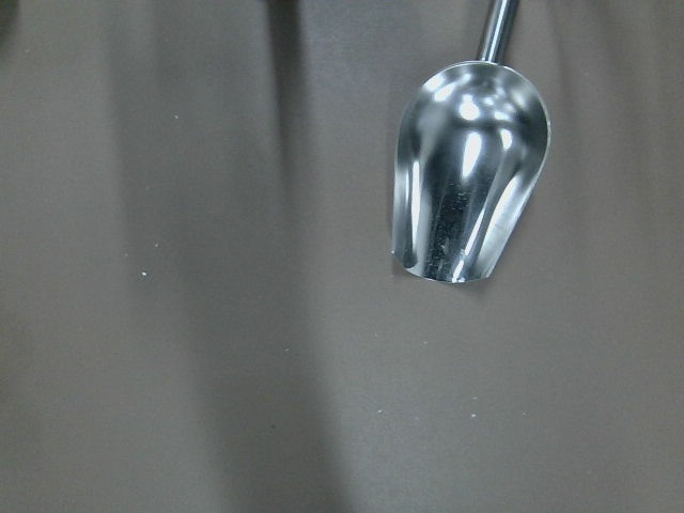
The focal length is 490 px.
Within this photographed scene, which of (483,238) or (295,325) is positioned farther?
(295,325)

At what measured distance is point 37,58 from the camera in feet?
1.194

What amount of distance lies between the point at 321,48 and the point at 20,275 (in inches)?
10.91

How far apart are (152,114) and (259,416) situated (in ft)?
0.766

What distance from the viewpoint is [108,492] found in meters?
0.365

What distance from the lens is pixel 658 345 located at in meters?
0.347

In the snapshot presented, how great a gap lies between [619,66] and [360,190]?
20.1 cm

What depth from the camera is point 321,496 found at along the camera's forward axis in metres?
0.358

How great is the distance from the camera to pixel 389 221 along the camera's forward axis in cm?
35.5

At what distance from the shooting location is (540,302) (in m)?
0.350

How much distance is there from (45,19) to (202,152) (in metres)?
0.154

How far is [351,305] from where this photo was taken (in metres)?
0.356

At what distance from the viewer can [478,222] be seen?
0.327 m

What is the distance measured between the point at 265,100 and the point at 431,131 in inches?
4.86

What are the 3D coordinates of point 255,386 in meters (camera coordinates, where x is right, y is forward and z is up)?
(-0.064, 0.360, -0.096)

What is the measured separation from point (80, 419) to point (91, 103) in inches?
9.20

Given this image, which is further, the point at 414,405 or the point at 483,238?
the point at 414,405

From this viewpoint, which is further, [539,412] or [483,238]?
[539,412]

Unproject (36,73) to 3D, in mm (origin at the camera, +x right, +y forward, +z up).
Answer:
(-227, 364, 135)

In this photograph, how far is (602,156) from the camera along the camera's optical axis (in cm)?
34.7

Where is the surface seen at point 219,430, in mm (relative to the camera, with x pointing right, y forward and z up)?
(-90, 361, -128)
